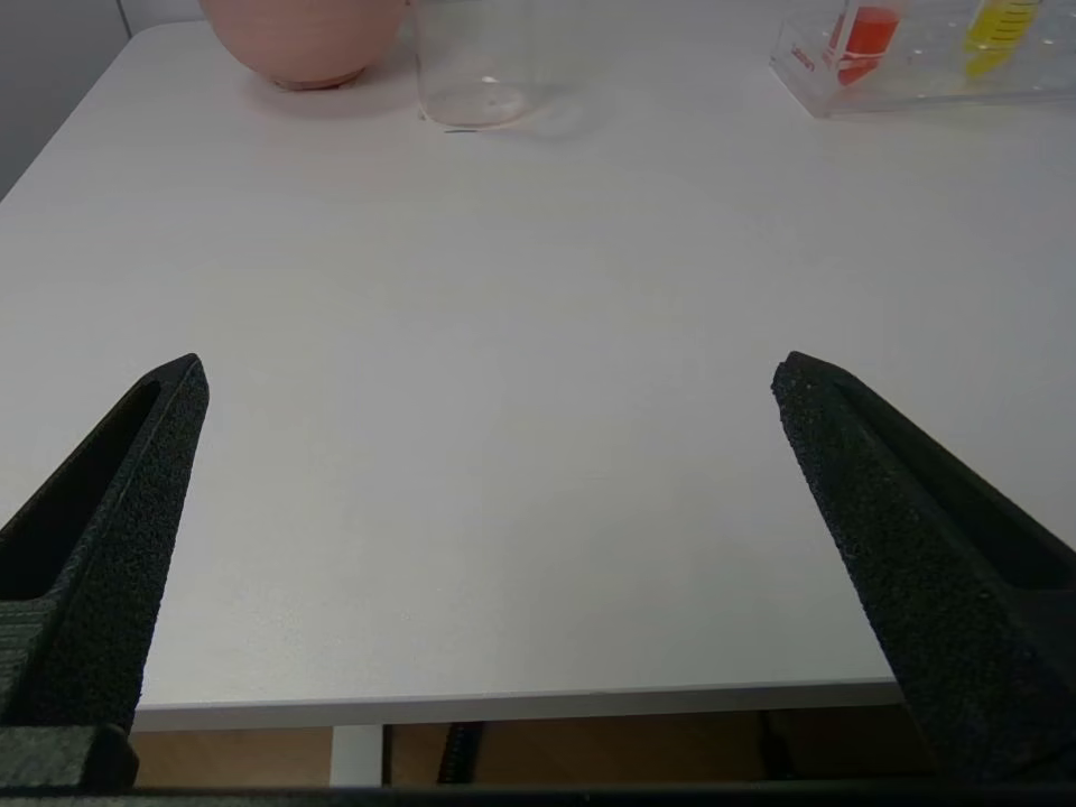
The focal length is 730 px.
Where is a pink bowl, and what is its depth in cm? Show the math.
Pixel: (308, 43)
Edge pixels: (224, 44), (390, 44)
Size in the image = 390 - 224 = 166 px
True size ~ 10.9 cm
Distance from the camera = focal length * true size / size in the image = 730 * 10.9 / 166 = 47.9 cm
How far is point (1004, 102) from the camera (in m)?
0.42
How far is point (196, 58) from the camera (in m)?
0.55
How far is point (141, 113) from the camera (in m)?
0.49
